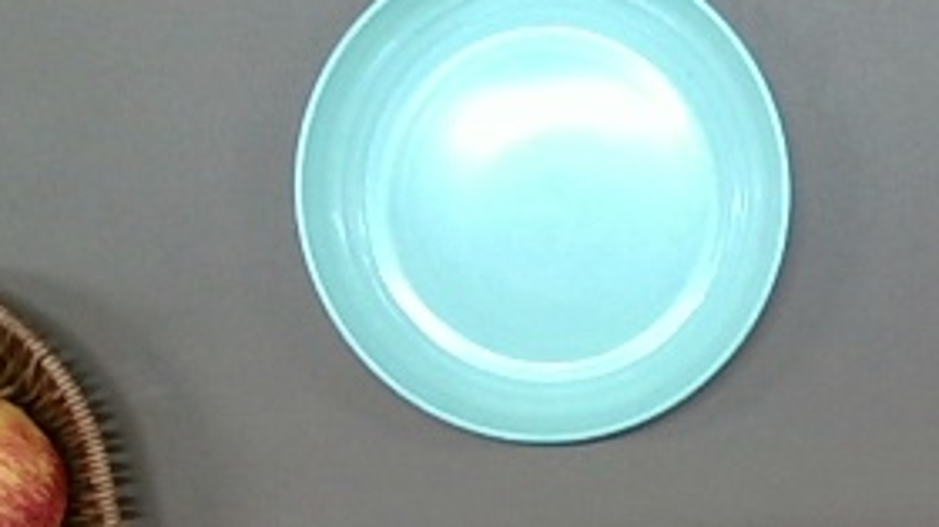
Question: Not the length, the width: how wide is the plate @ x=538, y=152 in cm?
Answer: ~19.8 centimetres

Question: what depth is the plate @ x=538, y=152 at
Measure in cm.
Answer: ~53.4 centimetres

